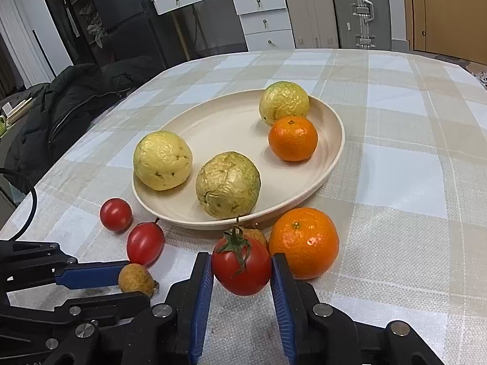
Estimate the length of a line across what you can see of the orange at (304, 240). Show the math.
Physical size: about 4.1 cm
Edges: (280, 217), (331, 265)
Size in pixels = sqrt((331 - 280)^2 + (265 - 217)^2) = 70 px
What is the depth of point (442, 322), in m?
0.108
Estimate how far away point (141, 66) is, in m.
0.920
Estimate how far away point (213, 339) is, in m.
0.143
